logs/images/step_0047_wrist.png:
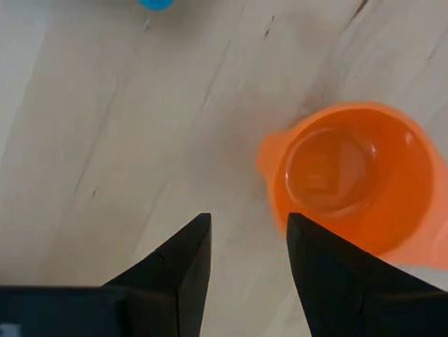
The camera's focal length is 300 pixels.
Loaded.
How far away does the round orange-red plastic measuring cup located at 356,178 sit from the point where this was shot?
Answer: 158mm
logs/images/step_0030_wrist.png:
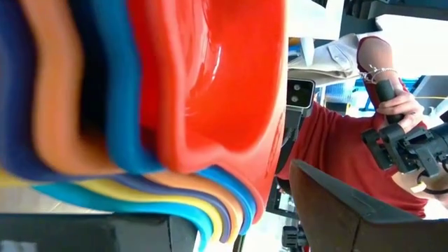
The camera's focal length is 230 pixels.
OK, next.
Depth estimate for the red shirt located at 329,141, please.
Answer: 693mm
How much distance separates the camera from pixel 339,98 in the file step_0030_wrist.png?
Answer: 2484mm
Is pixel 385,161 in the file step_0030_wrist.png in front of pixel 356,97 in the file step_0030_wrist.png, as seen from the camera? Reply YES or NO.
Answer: YES
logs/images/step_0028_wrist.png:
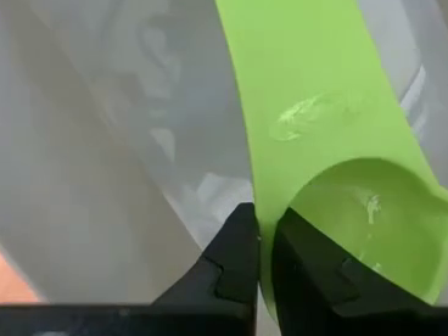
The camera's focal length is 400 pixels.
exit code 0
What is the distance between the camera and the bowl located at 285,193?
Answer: 96mm
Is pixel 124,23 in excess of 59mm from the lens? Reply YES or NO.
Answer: YES
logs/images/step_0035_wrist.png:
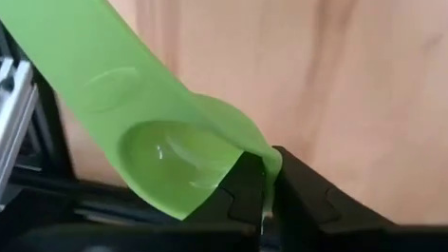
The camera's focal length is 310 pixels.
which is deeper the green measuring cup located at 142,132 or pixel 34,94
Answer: pixel 34,94
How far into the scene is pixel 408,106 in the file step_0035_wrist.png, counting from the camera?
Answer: 140mm
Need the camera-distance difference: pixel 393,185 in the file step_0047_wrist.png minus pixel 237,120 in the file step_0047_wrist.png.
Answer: -23mm
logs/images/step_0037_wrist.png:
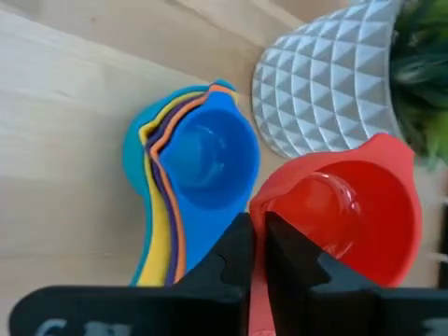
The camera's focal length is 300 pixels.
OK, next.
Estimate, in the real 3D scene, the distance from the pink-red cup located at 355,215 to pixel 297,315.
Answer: 84mm
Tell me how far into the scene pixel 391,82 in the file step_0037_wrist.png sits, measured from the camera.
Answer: 181mm
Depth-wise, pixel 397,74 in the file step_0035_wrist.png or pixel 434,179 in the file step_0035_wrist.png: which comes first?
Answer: pixel 397,74 in the file step_0035_wrist.png
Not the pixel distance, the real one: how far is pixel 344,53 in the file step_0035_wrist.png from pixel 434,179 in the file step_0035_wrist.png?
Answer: 87mm
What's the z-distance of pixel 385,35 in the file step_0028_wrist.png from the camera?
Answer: 139mm
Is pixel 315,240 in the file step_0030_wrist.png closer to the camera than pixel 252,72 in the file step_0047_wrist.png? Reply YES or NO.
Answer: YES
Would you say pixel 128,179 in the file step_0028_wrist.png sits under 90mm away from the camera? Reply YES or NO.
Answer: NO
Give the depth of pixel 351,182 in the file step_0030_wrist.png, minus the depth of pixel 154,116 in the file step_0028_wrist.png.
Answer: 501mm
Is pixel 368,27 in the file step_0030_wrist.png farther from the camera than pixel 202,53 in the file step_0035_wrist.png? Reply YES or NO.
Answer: YES
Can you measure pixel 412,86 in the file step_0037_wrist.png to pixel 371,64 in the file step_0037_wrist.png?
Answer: 27mm
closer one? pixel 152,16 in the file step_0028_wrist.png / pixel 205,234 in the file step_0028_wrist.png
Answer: pixel 152,16 in the file step_0028_wrist.png
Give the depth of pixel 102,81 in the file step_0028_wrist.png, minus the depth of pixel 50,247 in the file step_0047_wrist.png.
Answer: -34mm
